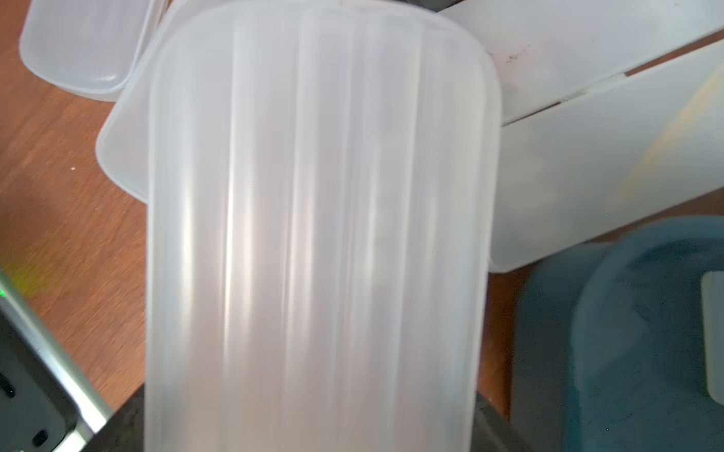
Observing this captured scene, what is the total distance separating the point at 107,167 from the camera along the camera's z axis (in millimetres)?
187

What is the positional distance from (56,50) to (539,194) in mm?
294

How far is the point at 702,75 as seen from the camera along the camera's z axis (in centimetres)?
22.4

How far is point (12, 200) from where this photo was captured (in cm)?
18.5

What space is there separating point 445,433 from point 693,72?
25.0cm

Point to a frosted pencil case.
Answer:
(309,249)

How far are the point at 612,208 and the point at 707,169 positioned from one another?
0.059 meters

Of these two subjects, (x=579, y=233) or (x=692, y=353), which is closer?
(x=579, y=233)

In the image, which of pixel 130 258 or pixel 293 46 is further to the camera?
pixel 130 258

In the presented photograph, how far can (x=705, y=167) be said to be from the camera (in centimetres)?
22.4

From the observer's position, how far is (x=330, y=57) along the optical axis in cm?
7.1

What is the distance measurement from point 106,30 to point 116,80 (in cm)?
3.1

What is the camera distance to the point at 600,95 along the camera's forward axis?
0.705 feet

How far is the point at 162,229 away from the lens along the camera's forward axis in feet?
0.225

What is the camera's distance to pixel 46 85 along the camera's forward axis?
190mm

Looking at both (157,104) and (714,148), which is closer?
(157,104)

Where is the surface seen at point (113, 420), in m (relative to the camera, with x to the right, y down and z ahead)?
(-0.055, 0.040, 0.070)

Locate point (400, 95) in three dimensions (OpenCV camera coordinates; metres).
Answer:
(0.008, -0.026, 0.076)
